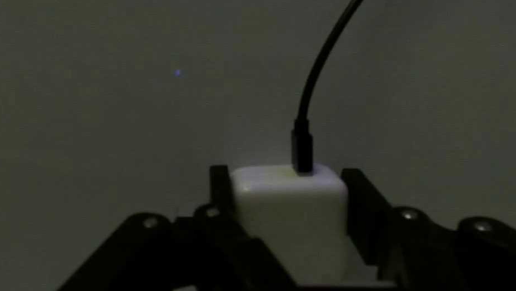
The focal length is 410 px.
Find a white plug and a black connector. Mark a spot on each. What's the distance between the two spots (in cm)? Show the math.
White plug: at (292, 205), depth ≈ 15.2 cm
Black connector: at (302, 140), depth ≈ 15.7 cm
Offset in the image plane ≈ 2.5 cm
Depth offset = 15.7 - 15.2 = 0.5 cm
Straight-line distance = √(offset in the image plane² + depth offset²) = √(2.5² + 0.5²) = 2.5 cm
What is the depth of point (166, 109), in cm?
17.6
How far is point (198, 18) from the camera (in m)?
0.169
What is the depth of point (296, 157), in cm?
15.9
